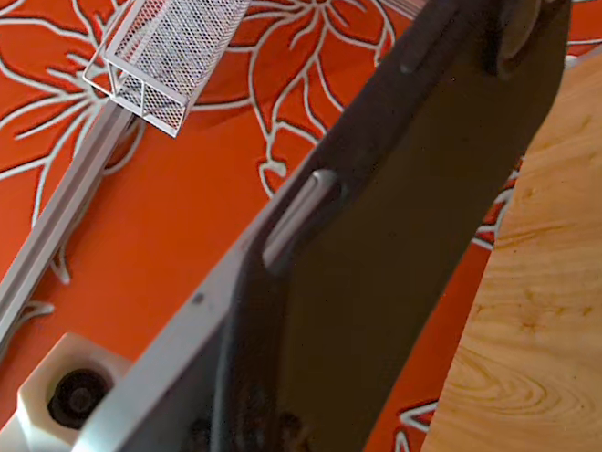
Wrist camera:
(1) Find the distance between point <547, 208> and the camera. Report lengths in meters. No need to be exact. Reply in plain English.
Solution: The depth of point <547, 208> is 0.62 meters.
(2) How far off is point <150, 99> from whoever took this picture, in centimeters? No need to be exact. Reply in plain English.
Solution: Looking through the camera, point <150, 99> is about 63 centimeters away.
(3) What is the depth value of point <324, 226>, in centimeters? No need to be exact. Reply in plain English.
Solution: In this image, the depth of point <324, 226> is roughly 11 centimeters.
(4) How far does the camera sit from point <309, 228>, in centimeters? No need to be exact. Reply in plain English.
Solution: Point <309, 228> sits 11 centimeters from the camera.
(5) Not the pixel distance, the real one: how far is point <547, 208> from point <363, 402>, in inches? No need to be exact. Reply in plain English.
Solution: Point <547, 208> and point <363, 402> sit about 21 inches from each other.
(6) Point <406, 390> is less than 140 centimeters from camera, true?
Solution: Yes
